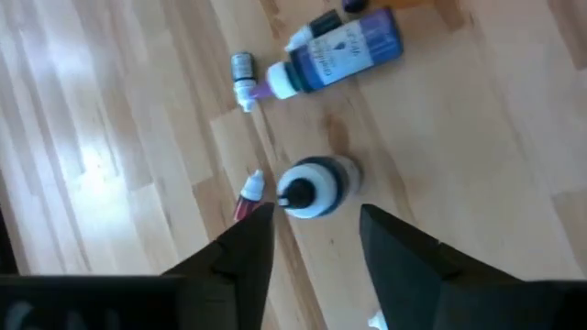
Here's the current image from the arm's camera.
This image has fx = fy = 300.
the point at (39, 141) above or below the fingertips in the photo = above
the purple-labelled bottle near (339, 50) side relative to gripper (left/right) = right
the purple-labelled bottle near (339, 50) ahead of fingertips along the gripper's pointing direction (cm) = 11.7
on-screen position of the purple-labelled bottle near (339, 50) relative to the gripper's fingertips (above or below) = above
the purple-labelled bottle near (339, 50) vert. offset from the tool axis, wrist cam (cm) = 6.1 up
